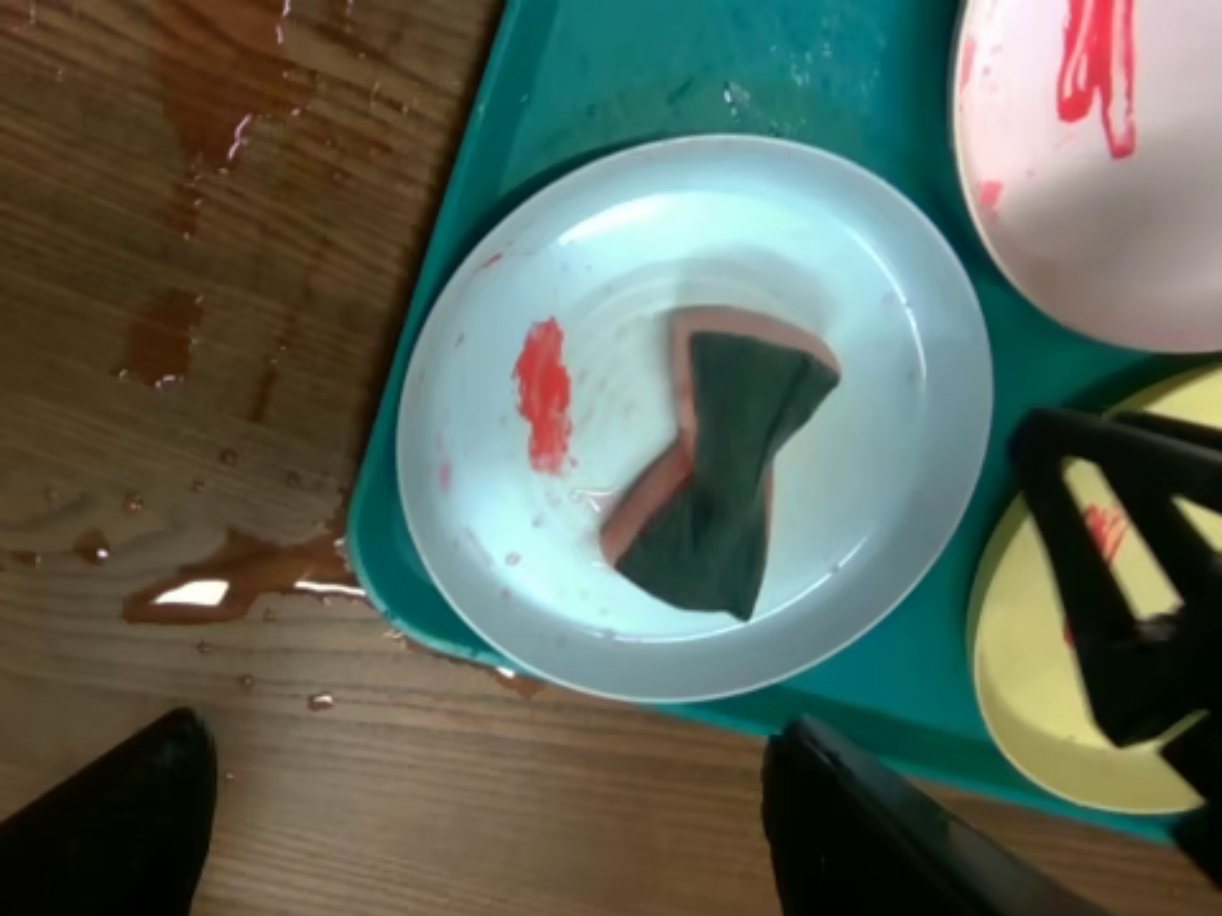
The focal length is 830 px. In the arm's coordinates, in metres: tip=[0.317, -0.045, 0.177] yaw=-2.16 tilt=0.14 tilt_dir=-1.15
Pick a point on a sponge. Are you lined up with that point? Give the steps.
Sponge: at (753, 368)
Where the gripper would land: (449, 383)
Error right in the picture: about 0.088 m
Error up in the picture: about 0.010 m
Picture right, in the arm's axes = (cos(yaw), sin(yaw)) = (cos(-2.16), sin(-2.16)) = (-0.556, -0.831)
Picture up, in the arm's axes = (-sin(yaw), cos(yaw)) = (0.831, -0.556)
Move = error right * picture right + error up * picture up = 0.088 * (-0.556, -0.831) + 0.010 * (0.831, -0.556) = (-0.041, -0.079) m
Target = tip + move = (0.317, -0.045) + (-0.041, -0.079) = (0.276, -0.124) m
Distance to move = sqrt((-0.041)^2 + (-0.079)^2) = 0.089 m
Lined up (within 0.02 m)? 0.089 >= 0.02, so no
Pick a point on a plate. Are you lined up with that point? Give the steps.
Plate: at (702, 220)
Where the gripper would land: (449, 383)
Error right in the picture: about 0.077 m
Error up in the picture: about 0.050 m
Picture right, in the arm's axes = (cos(yaw), sin(yaw)) = (cos(-2.16), sin(-2.16)) = (-0.556, -0.831)
Picture up, in the arm's axes = (-sin(yaw), cos(yaw)) = (0.831, -0.556)
Move = error right * picture right + error up * picture up = 0.077 * (-0.556, -0.831) + 0.050 * (0.831, -0.556) = (-0.001, -0.092) m
Target = tip + move = (0.317, -0.045) + (-0.001, -0.092) = (0.316, -0.137) m
Distance to move = sqrt((-0.001)^2 + (-0.092)^2) = 0.092 m
Lined up (within 0.02 m)? 0.092 >= 0.02, so no
